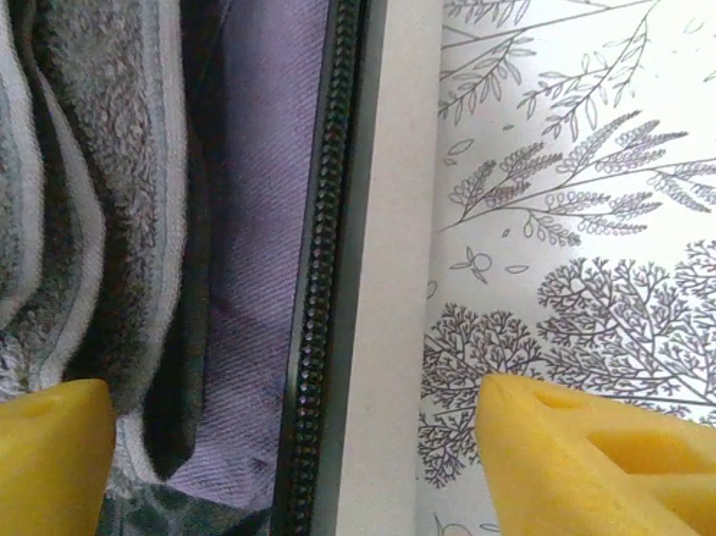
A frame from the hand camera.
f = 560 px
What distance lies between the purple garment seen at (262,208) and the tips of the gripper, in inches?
1.9 inches
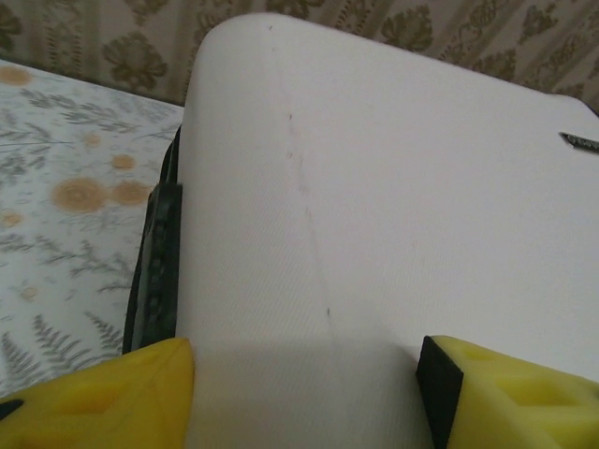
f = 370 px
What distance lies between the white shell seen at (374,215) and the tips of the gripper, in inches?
2.4 inches
